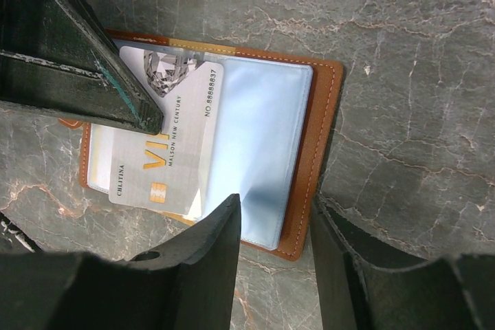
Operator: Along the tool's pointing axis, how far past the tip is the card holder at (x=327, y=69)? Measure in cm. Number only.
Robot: 4.5
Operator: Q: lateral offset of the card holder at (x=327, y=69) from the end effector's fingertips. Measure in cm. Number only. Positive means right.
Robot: 2.5
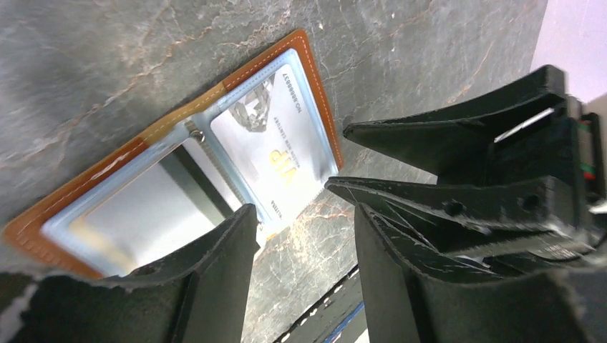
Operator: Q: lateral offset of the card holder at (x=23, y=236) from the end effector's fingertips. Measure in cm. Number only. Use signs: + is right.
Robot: -10.4
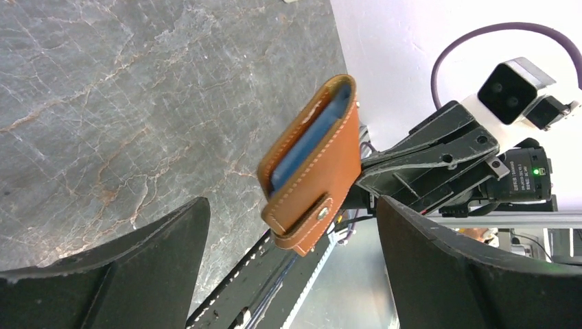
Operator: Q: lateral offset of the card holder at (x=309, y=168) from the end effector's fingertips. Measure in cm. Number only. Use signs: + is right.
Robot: 0.8
